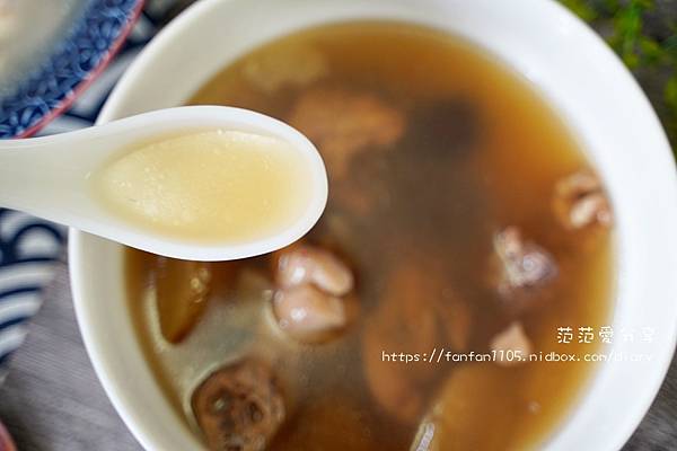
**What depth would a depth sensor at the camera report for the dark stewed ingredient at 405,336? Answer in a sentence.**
Its depth is about 0.341 m.

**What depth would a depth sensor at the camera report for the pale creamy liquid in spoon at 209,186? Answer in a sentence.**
Its depth is about 0.309 m.

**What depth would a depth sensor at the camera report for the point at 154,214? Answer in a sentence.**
Its depth is about 0.309 m.

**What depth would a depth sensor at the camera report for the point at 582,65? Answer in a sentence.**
Its depth is about 0.333 m.

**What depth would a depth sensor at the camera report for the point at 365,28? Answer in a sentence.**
Its depth is about 0.355 m.

